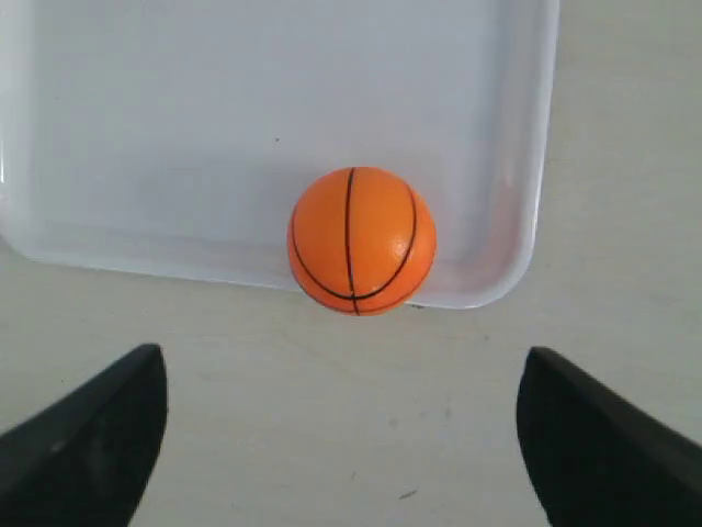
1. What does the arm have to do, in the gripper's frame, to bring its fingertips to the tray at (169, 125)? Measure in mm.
85 millimetres to the left, 32 millimetres up, 168 millimetres forward.
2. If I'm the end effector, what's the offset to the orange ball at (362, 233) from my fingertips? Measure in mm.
6 millimetres to the right, 7 millimetres up, 80 millimetres forward.
